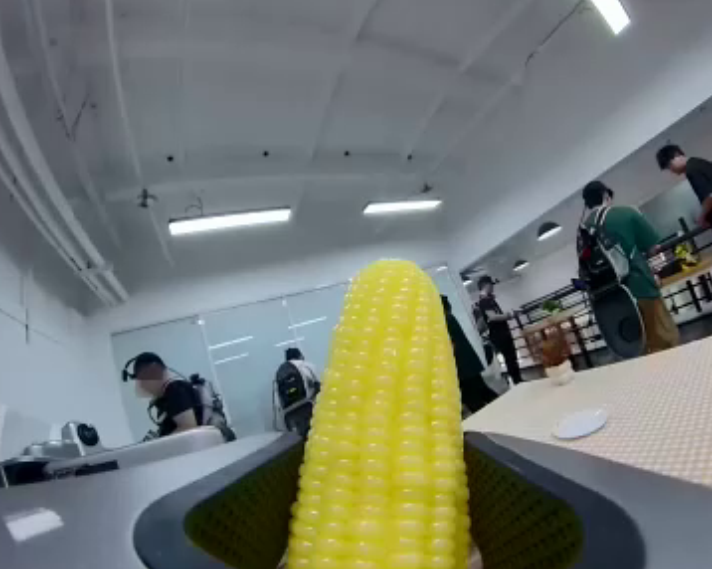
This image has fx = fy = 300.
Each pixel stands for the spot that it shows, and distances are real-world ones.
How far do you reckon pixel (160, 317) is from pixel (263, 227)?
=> My estimate is 1.70 metres.
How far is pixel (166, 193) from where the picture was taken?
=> 2.89 metres or so.
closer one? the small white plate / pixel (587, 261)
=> The small white plate, I think.
